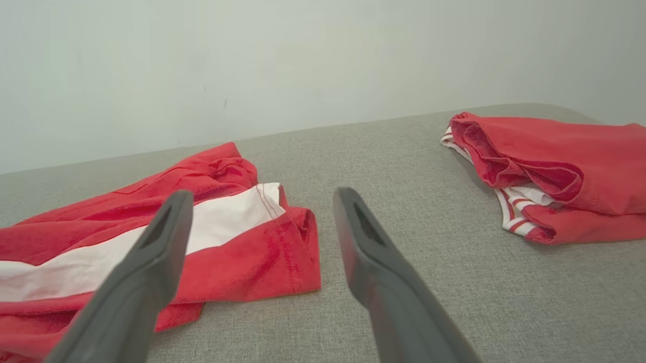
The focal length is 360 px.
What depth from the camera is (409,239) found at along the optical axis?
26.3 cm

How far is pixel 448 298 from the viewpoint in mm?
225

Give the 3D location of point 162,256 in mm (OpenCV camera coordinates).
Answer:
(-37, 18, 79)

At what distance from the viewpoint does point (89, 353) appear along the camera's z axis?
57mm

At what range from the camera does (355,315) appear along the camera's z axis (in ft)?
0.716

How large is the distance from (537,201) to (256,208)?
19.3 cm

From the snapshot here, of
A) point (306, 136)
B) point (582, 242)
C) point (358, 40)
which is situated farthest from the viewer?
point (358, 40)

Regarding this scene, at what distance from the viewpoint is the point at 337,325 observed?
21.3 centimetres

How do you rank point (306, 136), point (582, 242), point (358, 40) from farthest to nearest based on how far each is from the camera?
point (358, 40)
point (306, 136)
point (582, 242)

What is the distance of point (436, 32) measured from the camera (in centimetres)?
58.7

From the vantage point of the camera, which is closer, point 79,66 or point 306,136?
point 306,136

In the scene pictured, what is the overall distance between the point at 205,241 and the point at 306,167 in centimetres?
15.0

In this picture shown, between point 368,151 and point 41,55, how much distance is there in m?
0.635

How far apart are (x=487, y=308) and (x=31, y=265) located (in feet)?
0.992

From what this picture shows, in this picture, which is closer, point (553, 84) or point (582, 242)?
point (582, 242)

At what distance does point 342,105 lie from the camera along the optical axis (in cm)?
64.6

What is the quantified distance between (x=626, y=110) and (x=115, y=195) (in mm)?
807

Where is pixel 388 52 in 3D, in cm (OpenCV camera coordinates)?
(10.7, -21.4, 60.1)

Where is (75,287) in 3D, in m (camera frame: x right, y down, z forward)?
(-0.164, 0.071, 0.217)

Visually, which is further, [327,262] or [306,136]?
[306,136]

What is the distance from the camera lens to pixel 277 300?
22.7cm

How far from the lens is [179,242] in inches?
3.52

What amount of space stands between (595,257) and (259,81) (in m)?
0.521
